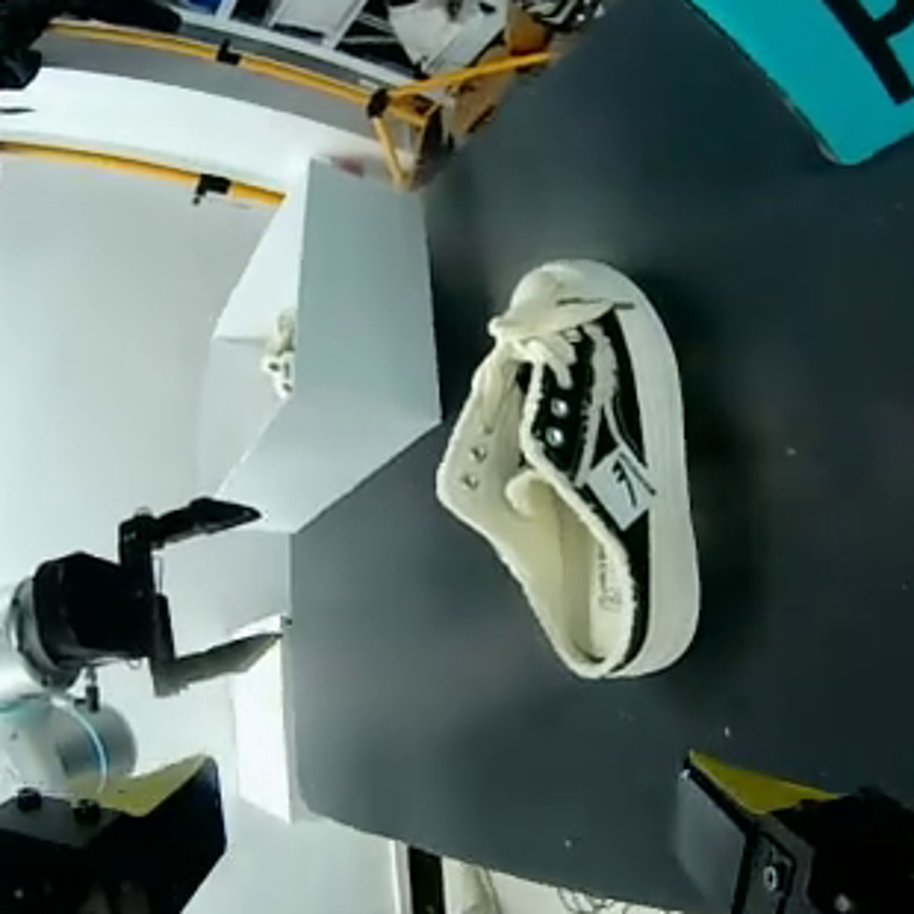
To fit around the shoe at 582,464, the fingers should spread 13.7 centimetres.
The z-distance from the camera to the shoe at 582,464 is 29.6 centimetres.
